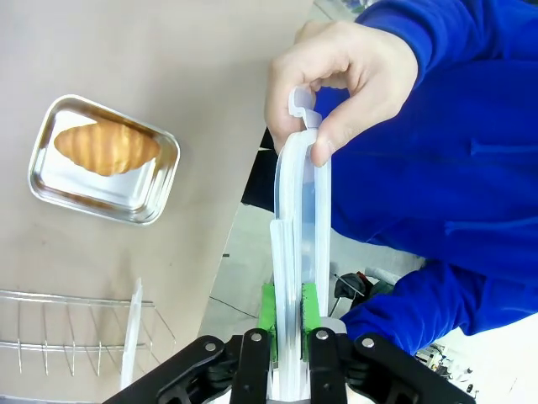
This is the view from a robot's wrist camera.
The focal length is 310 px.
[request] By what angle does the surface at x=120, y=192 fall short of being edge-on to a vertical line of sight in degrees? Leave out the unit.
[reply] 88
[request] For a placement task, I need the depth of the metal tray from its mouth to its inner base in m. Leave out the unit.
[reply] 0.052
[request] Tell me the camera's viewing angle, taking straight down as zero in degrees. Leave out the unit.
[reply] 42
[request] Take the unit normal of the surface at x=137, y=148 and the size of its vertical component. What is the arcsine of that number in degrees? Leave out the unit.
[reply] 68
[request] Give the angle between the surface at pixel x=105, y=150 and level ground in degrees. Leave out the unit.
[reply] 20
